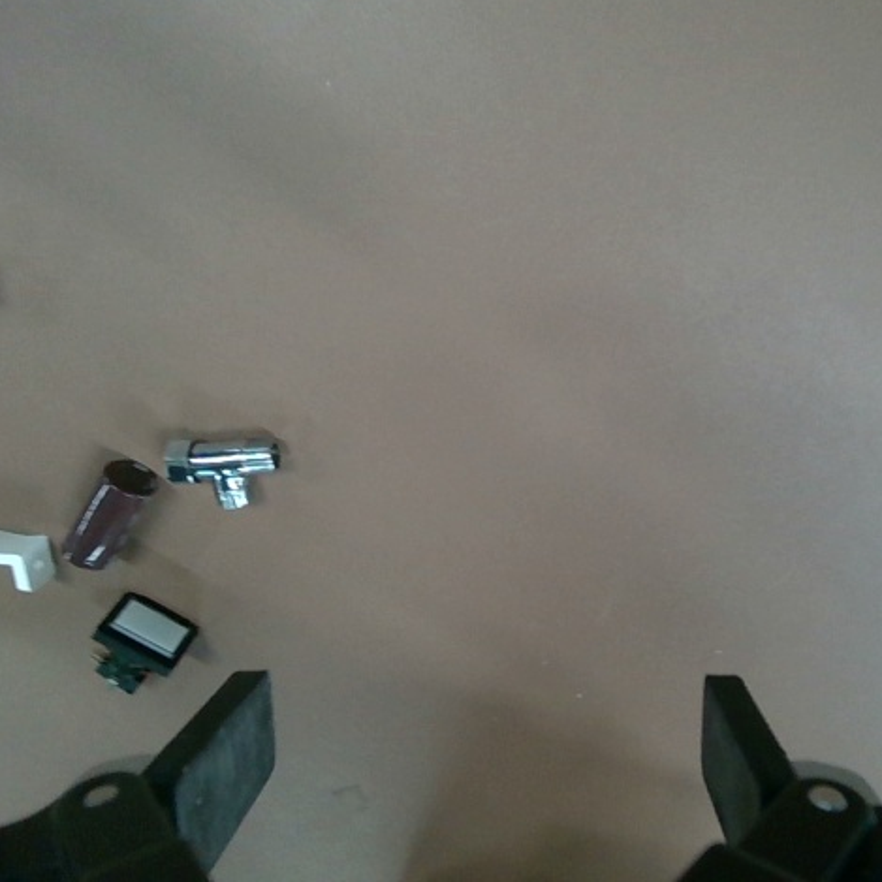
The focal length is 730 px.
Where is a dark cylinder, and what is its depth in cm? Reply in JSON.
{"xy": [108, 514], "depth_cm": 40.0}
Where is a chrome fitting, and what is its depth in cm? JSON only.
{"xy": [222, 465], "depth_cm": 39.6}
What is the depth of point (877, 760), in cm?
51.1
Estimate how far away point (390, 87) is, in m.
0.34
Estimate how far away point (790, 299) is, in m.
0.39
